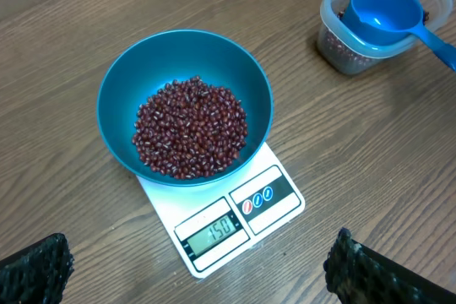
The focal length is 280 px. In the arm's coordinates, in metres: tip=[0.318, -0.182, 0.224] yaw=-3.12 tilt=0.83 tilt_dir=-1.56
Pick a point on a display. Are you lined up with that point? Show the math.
Display: at (214, 233)
Where the gripper would land, going straight down: (200, 256)
Gap right in the image ≈ 0.016 m
Gap up in the image ≈ 0.025 m
Image right, in the arm's axes = (cos(yaw), sin(yaw)) = (cos(-3.12), sin(-3.12)) = (-1.000, -0.022)
Image up, in the arm's axes = (-sin(yaw), cos(yaw)) = (0.022, -1.000)
Move = gap right * image right + gap up * image up = 0.016 * (-1.000, -0.022) + 0.025 * (0.022, -1.000) = (-0.015, -0.025) m
Target = tip + move = (0.318, -0.182) + (-0.015, -0.025) = (0.303, -0.207) m
Length of the move = sqrt((-0.015)^2 + (-0.025)^2) = 0.029 m
Lined up (within 0.02 m)? 0.029 >= 0.02, so no
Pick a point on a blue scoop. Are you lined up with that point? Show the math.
Blue scoop: at (377, 15)
Where the gripper would land, going straight down: (200, 256)
Gap right in the image ≈ 0.246 m
Gap up in the image ≈ 0.321 m
Image right, in the arm's axes = (cos(yaw), sin(yaw)) = (cos(-3.12), sin(-3.12)) = (-1.000, -0.022)
Image up, in the arm's axes = (-sin(yaw), cos(yaw)) = (0.022, -1.000)
Move = gap right * image right + gap up * image up = 0.246 * (-1.000, -0.022) + 0.321 * (0.022, -1.000) = (-0.239, -0.326) m
Target = tip + move = (0.318, -0.182) + (-0.239, -0.326) = (0.079, -0.508) m
Length of the move = sqrt((-0.239)^2 + (-0.326)^2) = 0.404 m
Lined up (within 0.02 m)? 0.404 >= 0.02, so no
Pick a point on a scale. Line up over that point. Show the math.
Scale: at (219, 215)
Where the gripper would land, going straight down: (200, 256)
Gap right in the image ≈ 0.021 m
Gap up in the image ≈ 0.044 m
Image right, in the arm's axes = (cos(yaw), sin(yaw)) = (cos(-3.12), sin(-3.12)) = (-1.000, -0.022)
Image up, in the arm's axes = (-sin(yaw), cos(yaw)) = (0.022, -1.000)
Move = gap right * image right + gap up * image up = 0.021 * (-1.000, -0.022) + 0.044 * (0.022, -1.000) = (-0.020, -0.044) m
Target = tip + move = (0.318, -0.182) + (-0.020, -0.044) = (0.298, -0.226) m
Length of the move = sqrt((-0.020)^2 + (-0.044)^2) = 0.048 m
Lined up before moving (within 0.02 m)? 0.048 >= 0.02, so no
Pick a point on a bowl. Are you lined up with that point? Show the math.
Bowl: at (180, 54)
Where the gripper would land, going straight down: (200, 256)
Gap right in the image ≈ -0.026 m
Gap up in the image ≈ 0.216 m
Image right, in the arm's axes = (cos(yaw), sin(yaw)) = (cos(-3.12), sin(-3.12)) = (-1.000, -0.022)
Image up, in the arm's axes = (-sin(yaw), cos(yaw)) = (0.022, -1.000)
Move = gap right * image right + gap up * image up = -0.026 * (-1.000, -0.022) + 0.216 * (0.022, -1.000) = (0.031, -0.215) m
Target = tip + move = (0.318, -0.182) + (0.031, -0.215) = (0.349, -0.397) m
Length of the move = sqrt(0.031^2 + (-0.215)^2) = 0.217 m
Lined up (within 0.02 m)? 0.217 >= 0.02, so no
